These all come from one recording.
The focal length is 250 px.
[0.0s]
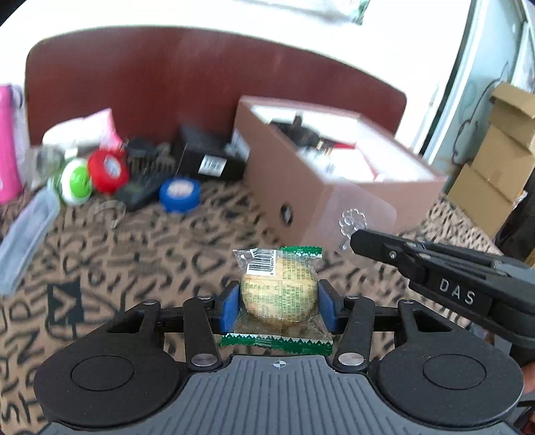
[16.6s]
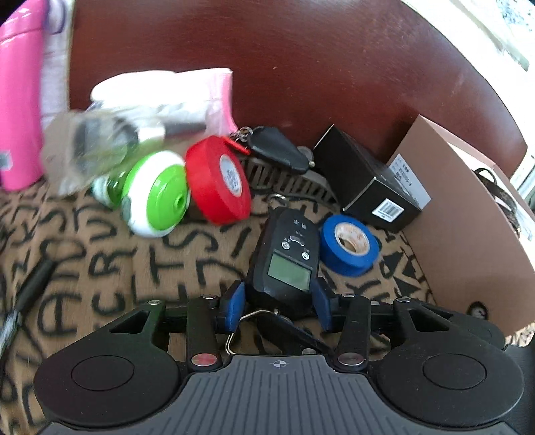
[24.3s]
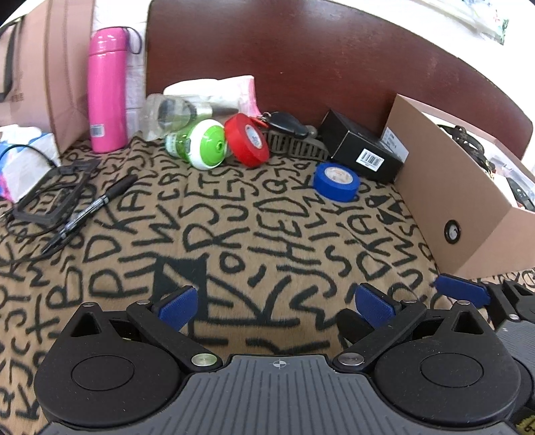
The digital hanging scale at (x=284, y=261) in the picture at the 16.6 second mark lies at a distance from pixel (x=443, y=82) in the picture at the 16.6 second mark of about 308 mm.
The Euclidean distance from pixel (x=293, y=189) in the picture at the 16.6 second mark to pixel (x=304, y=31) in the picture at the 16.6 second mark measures 162 mm.
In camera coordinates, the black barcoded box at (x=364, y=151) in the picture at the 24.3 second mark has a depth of 299 mm.
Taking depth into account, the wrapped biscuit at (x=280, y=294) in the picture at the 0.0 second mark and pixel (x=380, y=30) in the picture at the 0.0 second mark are 648 mm apart.
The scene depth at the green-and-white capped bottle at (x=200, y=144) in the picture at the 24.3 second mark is 262 mm.
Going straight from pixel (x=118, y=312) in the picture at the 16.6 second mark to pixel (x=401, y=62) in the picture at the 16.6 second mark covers 345 mm.
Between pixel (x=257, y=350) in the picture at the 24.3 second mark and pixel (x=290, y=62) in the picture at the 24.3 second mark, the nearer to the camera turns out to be pixel (x=257, y=350) in the picture at the 24.3 second mark.
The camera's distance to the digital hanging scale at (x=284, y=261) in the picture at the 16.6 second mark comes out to 159 mm.
